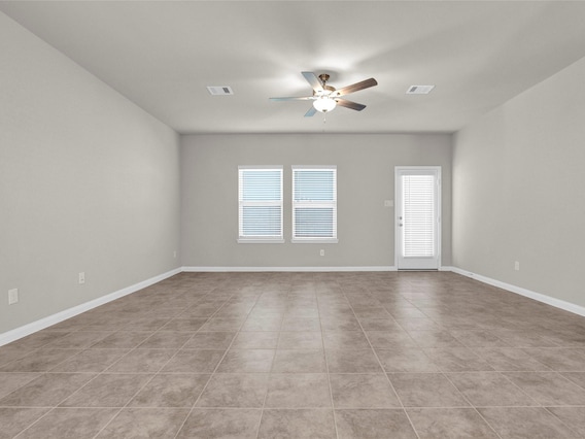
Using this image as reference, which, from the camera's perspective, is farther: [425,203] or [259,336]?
[425,203]

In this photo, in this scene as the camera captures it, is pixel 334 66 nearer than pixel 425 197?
Yes

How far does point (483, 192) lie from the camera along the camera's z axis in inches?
202

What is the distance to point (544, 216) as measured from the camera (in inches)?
149

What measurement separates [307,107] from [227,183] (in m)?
2.45

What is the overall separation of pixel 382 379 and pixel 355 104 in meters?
3.05

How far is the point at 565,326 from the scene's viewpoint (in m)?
2.92

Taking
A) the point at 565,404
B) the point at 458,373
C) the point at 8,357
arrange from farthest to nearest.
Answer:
the point at 8,357 → the point at 458,373 → the point at 565,404

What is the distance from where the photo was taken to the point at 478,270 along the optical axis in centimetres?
531

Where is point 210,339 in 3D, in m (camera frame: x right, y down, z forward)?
(-0.71, 1.04, 2.74)

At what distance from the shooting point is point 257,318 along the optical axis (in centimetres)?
329

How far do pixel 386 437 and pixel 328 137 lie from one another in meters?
5.59

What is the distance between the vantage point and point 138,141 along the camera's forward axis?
489 cm

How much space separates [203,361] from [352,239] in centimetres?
446

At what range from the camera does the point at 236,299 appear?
4.15 m

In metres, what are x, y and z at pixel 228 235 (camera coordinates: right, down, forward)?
(-1.29, 0.32, 6.38)

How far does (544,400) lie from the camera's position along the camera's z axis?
170 centimetres

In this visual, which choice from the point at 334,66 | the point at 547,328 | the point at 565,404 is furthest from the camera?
the point at 334,66

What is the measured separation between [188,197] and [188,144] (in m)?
1.07

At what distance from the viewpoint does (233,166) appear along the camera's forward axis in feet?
21.0

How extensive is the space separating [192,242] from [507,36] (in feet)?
19.1

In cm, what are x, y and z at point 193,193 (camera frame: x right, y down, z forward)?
(-201, -53, 643)
